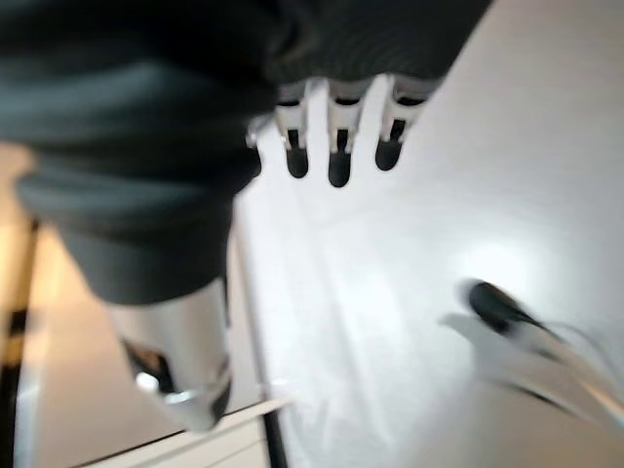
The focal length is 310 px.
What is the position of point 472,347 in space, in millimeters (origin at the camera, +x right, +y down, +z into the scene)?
(303, 171, 535)

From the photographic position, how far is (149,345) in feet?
0.401

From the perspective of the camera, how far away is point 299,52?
76 mm

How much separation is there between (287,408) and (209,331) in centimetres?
66.2

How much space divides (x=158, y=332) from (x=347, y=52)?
0.370ft

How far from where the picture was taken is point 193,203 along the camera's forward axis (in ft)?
0.287

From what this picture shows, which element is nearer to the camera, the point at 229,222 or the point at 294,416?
the point at 229,222

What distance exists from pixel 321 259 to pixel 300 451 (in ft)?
1.390

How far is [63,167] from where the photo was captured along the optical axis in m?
0.078

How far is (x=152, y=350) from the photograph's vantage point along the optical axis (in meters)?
0.124

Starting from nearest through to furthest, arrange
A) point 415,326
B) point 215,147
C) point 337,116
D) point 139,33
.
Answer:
point 139,33 < point 215,147 < point 337,116 < point 415,326

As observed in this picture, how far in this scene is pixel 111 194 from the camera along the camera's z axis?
0.080 metres

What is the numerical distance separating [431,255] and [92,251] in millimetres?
638

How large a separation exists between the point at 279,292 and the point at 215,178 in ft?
2.338

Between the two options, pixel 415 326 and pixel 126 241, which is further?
pixel 415 326

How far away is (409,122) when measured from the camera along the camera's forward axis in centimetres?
15.8

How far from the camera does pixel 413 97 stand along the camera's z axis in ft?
0.461

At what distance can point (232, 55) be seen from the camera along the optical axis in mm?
71

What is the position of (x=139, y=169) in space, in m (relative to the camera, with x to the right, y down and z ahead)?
(-0.041, -0.021, 0.080)

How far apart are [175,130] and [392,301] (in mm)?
637

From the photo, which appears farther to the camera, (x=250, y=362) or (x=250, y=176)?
(x=250, y=362)

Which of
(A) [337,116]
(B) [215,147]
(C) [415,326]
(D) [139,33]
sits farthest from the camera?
(C) [415,326]

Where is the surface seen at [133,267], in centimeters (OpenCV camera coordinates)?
(-5.2, 0.6, 9.7)
